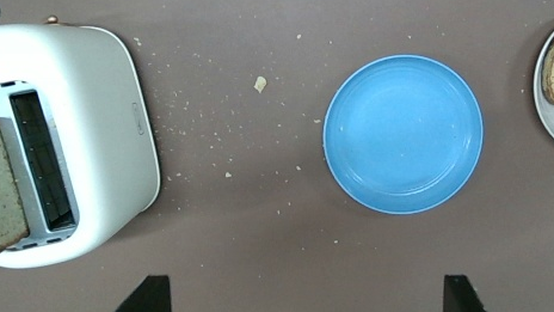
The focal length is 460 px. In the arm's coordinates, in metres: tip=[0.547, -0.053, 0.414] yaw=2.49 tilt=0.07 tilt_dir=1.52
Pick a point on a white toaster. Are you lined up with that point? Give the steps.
White toaster: pixel (96, 128)
Going straight down, the gripper lands at: (316, 109)
Offset right in the image ~ -0.206 m
Offset up in the image ~ 0.009 m (measured in the arm's xy plane; from this camera angle, the point appears below the landing spot)
Image right, in the arm's axes = (cos(yaw), sin(yaw)) = (cos(2.49), sin(2.49)) = (-0.795, 0.606)
Image up, in the arm's axes = (-sin(yaw), cos(yaw)) = (-0.606, -0.795)
Move = offset right * image right + offset up * image up = -0.206 * (-0.795, 0.606) + 0.009 * (-0.606, -0.795) = (0.158, -0.132) m
New position = tip + move = (0.547, -0.053) + (0.158, -0.132) = (0.705, -0.185) m
Length of the move = sqrt(0.158**2 + (-0.132)**2) = 0.206 m
Lined up (within 0.02 m)? 0.206 >= 0.02, so no
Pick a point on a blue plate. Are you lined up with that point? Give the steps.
Blue plate: pixel (401, 133)
Going straight down, the gripper lands at: (316, 109)
Offset right in the image ~ 0.107 m
Offset up in the image ~ -0.034 m
Image right, in the arm's axes = (cos(yaw), sin(yaw)) = (cos(2.49), sin(2.49)) = (-0.795, 0.606)
Image up, in the arm's axes = (-sin(yaw), cos(yaw)) = (-0.606, -0.795)
Move = offset right * image right + offset up * image up = 0.107 * (-0.795, 0.606) + (-0.034) * (-0.606, -0.795) = (-0.064, 0.092) m
New position = tip + move = (0.547, -0.053) + (-0.064, 0.092) = (0.483, 0.039) m
Length of the move = sqrt((-0.064)**2 + 0.092**2) = 0.112 m
Lined up (within 0.02 m)? 0.112 >= 0.02, so no
